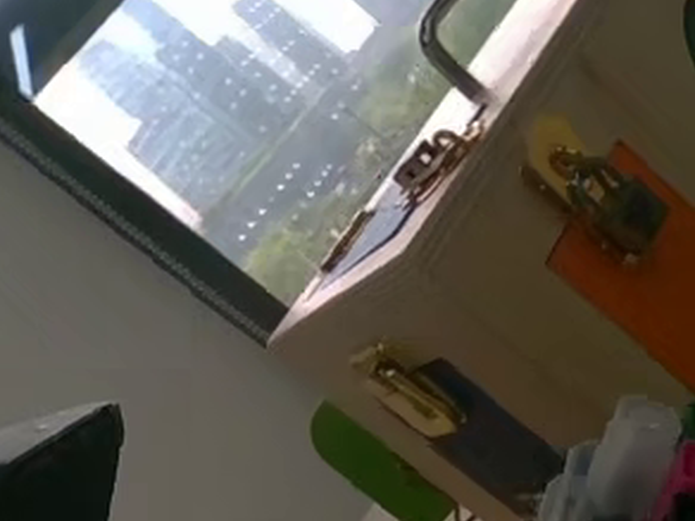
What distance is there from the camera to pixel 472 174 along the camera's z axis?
25.6 centimetres

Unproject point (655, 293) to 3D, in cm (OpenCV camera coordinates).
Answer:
(8.8, 1.0, 27.0)

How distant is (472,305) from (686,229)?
77 millimetres

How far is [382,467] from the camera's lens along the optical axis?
0.33 metres

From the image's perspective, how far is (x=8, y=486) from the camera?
0.07 metres

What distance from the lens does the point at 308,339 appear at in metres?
0.30

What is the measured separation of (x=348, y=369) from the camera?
0.981 ft

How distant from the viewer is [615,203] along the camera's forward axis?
27.2cm

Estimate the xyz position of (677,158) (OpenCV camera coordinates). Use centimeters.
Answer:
(9.9, -3.0, 28.6)

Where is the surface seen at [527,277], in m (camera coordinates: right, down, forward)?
(0.048, 0.005, 0.256)

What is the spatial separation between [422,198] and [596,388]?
0.07 metres

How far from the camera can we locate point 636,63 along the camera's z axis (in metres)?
0.29

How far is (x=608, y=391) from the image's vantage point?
0.844 feet

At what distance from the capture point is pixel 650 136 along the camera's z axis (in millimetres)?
284

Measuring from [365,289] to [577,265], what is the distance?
0.06 m
